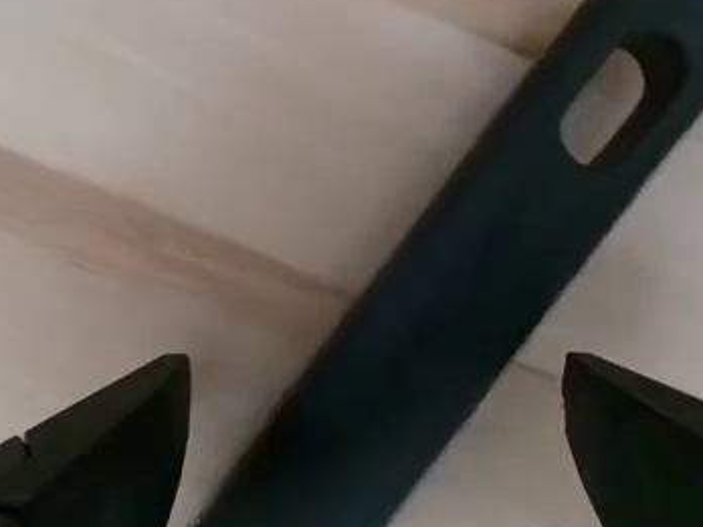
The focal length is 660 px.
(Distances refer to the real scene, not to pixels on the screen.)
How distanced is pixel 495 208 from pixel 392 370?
0.028 metres

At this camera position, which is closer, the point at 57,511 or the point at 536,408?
the point at 57,511

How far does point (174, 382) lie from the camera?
95 millimetres

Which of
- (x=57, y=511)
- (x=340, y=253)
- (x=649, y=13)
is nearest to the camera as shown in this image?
(x=57, y=511)

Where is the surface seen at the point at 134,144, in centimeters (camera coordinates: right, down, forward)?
(-3.6, -2.0, 10.6)

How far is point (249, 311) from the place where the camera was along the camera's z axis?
0.111m

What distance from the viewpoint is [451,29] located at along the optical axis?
0.105m

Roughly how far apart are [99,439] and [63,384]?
46mm

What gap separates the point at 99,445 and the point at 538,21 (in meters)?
0.089

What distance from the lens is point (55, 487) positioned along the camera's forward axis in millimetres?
63

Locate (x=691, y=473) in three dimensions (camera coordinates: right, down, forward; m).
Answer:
(0.039, 0.024, 0.075)

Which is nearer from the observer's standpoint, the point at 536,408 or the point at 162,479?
the point at 162,479

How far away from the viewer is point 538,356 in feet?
0.375

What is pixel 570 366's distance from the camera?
103mm

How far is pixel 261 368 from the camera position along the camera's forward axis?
0.113 meters

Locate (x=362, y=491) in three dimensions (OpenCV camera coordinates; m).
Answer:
(0.002, 0.036, 0.102)

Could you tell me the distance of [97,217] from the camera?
108mm

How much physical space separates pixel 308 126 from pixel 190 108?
0.76 inches

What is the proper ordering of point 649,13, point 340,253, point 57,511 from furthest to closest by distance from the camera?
point 340,253, point 649,13, point 57,511

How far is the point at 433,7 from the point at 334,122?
0.024m

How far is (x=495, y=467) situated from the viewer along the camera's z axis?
0.386ft

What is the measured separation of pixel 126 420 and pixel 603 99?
86 mm

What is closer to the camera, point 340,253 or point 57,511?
point 57,511
